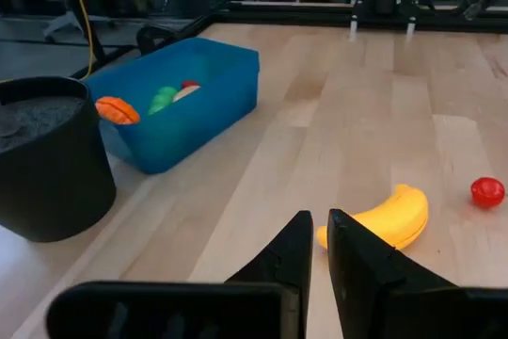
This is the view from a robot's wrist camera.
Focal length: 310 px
- Which border of the image, right or left, is farther from the dark pot at [49, 184]?
- Right
- From the camera's view, which way would the curved yellow plastic banana have to be slid to move it away from the gripper, right or left?
- Right
- Which direction, left or right, would you tug the curved yellow plastic banana to get it nearer the middle of the image?
- Left
